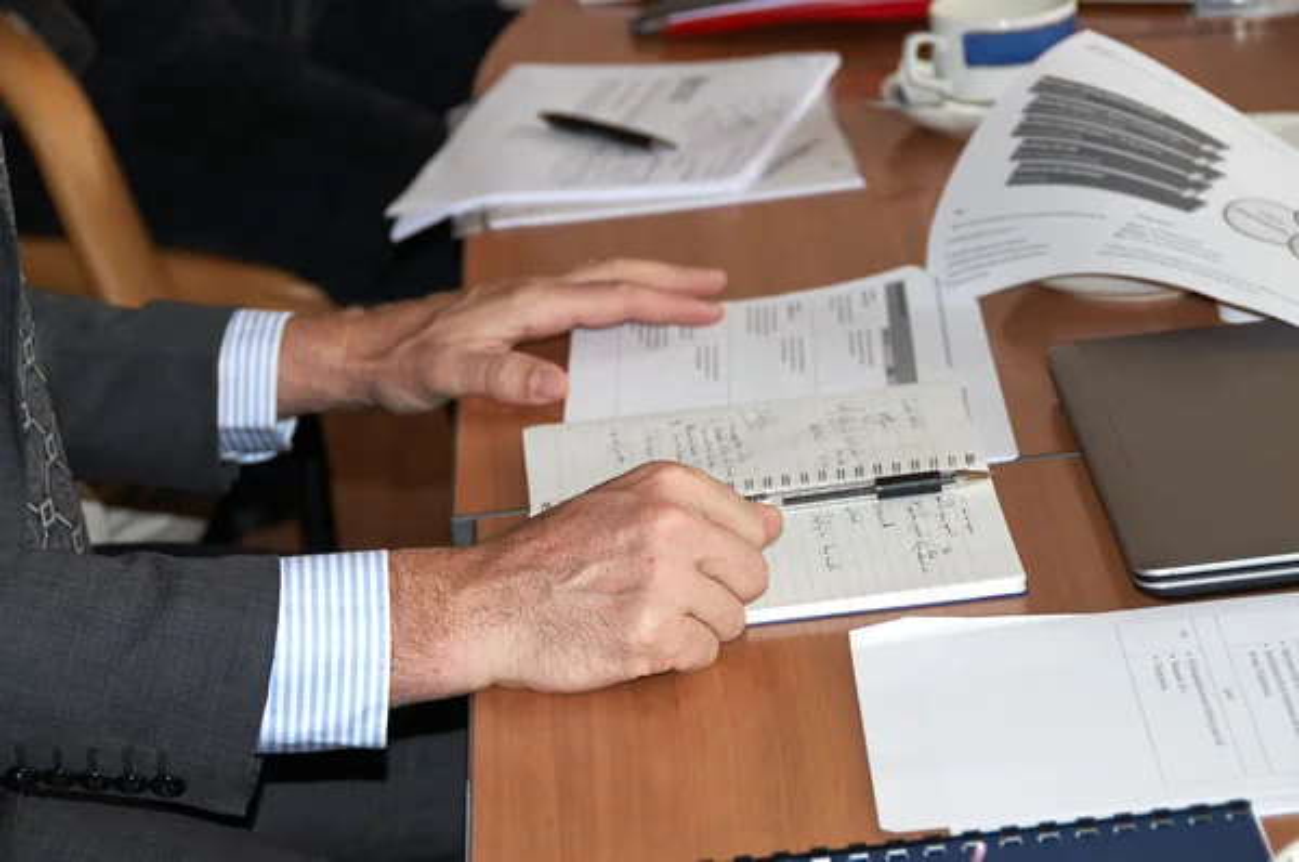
The segment joining the striped shirt cuff at (x=330, y=655) and the silver pen at (x=871, y=488) has a length of 251 millimeters.
In camera coordinates, the striped shirt cuff at (x=330, y=655) has a depth of 1130 millimeters.
